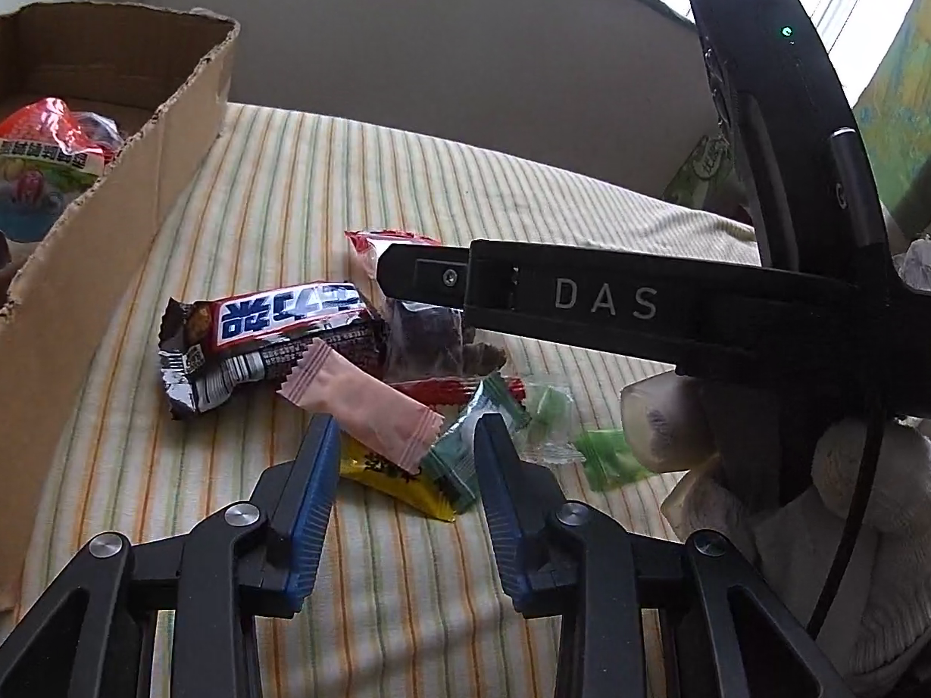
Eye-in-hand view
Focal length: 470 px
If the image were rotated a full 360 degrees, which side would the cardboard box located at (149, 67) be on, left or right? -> left
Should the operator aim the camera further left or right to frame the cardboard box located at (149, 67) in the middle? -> left
